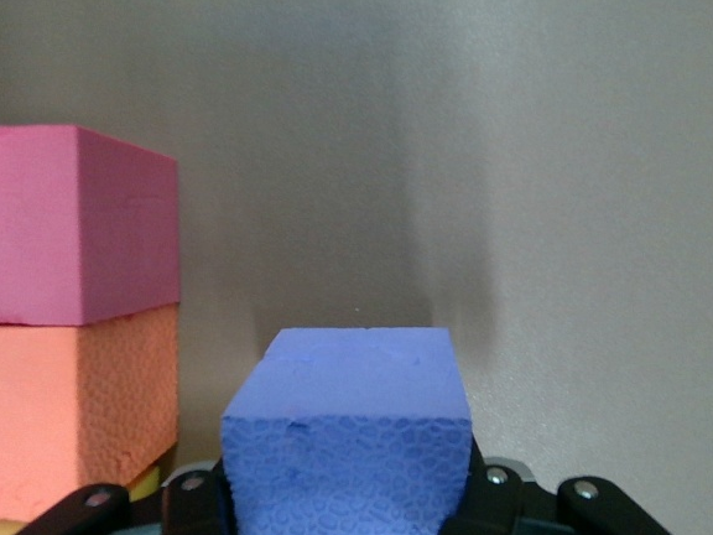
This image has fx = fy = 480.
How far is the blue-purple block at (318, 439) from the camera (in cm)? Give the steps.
True size ≈ 5.9 cm
Edge pixels: (223, 439), (471, 439)
Apparent size = 471 − 223 = 248 px
Depth = focal length × true size ÷ apparent size = 480 × 5.9 ÷ 248 = 11.4 cm
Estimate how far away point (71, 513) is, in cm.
10.0
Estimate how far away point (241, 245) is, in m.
0.20
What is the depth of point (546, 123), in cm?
18.9
